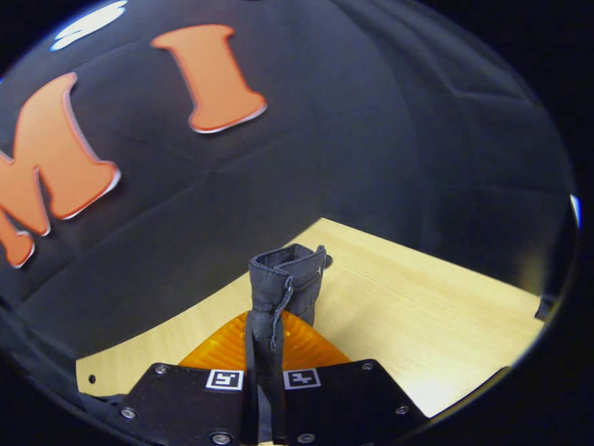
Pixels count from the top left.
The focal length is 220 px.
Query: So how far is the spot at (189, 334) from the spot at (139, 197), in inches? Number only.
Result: 12.2
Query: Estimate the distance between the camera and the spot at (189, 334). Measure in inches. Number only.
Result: 11.5
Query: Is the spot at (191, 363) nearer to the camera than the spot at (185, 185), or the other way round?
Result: spot at (191, 363)
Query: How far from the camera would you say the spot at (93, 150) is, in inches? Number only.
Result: 8.8
